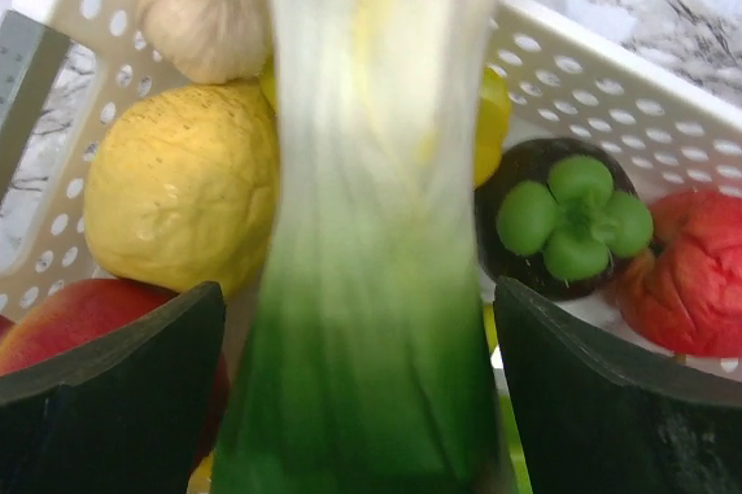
[request] the leek-like toy less than 9 cm from the end effector fingertips
[reply] Yes
